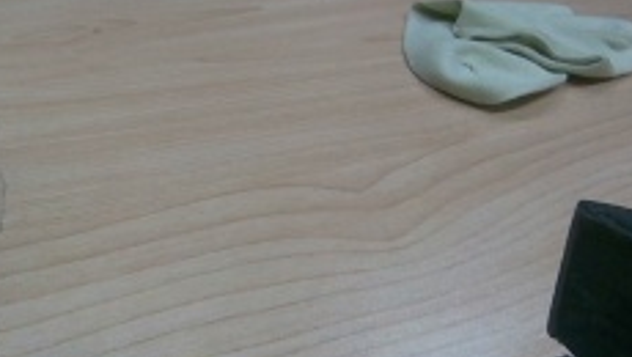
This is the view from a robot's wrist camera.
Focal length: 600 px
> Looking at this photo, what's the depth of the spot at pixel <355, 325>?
Around 6.5 inches.
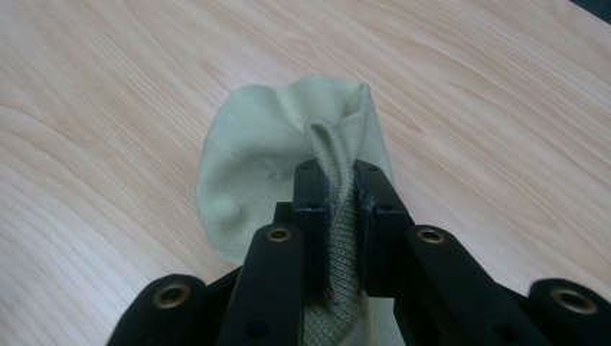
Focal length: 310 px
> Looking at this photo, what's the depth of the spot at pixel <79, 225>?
Around 6.8 inches.
